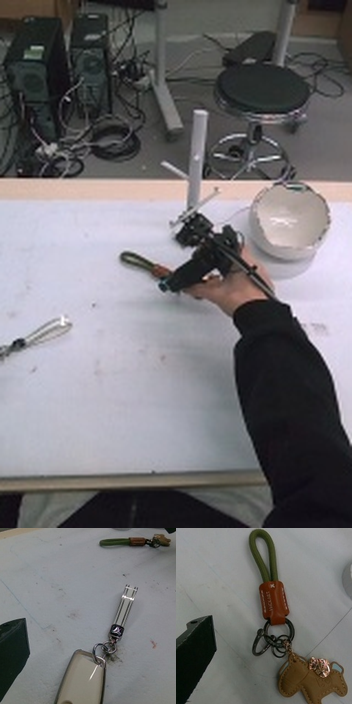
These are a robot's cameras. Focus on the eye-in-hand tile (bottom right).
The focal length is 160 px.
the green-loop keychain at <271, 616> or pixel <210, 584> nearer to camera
The green-loop keychain at <271, 616> sits closer.

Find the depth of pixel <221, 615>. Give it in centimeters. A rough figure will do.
That's 15 cm.

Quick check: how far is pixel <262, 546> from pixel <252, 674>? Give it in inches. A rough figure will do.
Looks like 5 in.

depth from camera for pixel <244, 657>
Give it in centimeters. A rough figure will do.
Looks like 14 cm.

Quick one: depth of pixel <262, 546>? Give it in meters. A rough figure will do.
Maybe 0.17 m.

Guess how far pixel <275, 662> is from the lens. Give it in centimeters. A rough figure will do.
Somewhere near 14 cm.

